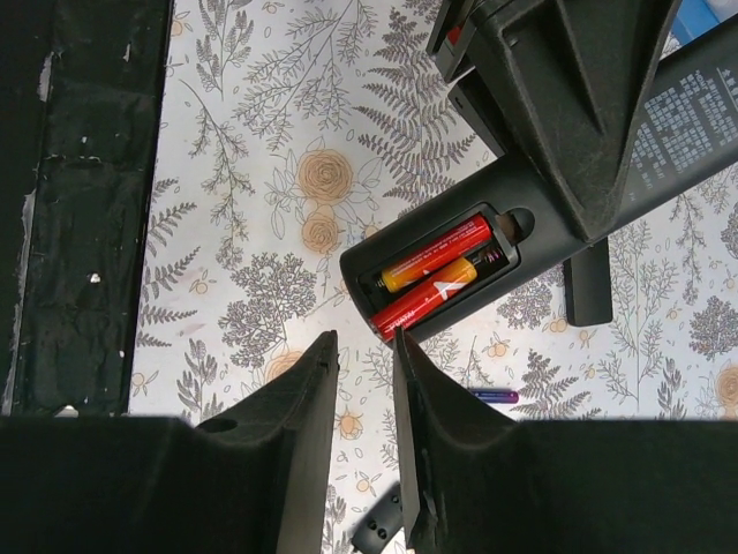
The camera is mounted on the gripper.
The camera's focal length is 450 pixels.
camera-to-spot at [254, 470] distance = 5 cm
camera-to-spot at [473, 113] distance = 18 cm
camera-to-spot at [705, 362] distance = 42 cm
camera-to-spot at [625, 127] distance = 15 cm
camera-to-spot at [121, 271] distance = 30 cm
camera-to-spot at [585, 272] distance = 37 cm
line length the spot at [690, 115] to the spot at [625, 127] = 3 cm
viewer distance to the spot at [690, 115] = 16 cm
